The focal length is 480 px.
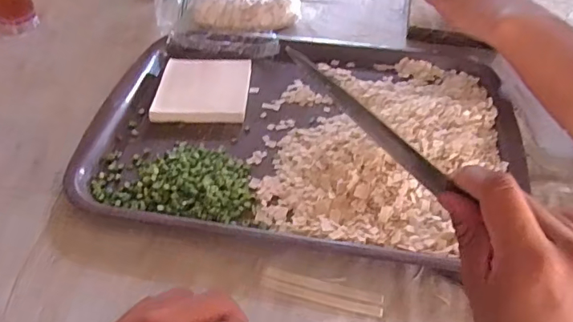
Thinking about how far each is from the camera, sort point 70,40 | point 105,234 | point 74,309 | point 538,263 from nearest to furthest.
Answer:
1. point 538,263
2. point 74,309
3. point 105,234
4. point 70,40

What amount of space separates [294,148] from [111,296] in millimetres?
213

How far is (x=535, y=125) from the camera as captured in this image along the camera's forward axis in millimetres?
520

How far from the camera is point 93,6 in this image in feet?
2.307

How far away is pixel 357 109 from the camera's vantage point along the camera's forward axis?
0.304 metres

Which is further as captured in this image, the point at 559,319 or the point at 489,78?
the point at 489,78

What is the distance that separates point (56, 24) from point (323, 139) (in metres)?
0.427

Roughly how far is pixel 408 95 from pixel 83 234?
354mm

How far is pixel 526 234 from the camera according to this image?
251 millimetres

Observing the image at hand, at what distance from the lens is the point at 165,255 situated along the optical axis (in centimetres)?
40.3

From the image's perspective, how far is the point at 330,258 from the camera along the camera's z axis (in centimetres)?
39.8

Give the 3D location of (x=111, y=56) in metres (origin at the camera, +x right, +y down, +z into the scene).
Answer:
(-0.221, -0.132, 0.609)

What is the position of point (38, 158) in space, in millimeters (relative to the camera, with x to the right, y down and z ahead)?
(-251, -2, 489)

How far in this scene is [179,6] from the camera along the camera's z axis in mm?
641

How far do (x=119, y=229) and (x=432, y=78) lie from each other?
38.6cm

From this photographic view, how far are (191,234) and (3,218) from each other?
0.175 meters

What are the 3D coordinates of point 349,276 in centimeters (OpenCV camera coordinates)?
(5.1, 9.4, 39.1)

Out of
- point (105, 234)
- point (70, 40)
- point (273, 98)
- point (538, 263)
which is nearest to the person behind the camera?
point (538, 263)

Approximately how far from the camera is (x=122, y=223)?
1.382 feet

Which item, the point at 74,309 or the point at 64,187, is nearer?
the point at 74,309

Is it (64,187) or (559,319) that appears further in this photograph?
(64,187)

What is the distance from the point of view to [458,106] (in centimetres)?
49.9

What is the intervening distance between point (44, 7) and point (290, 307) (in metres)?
0.575
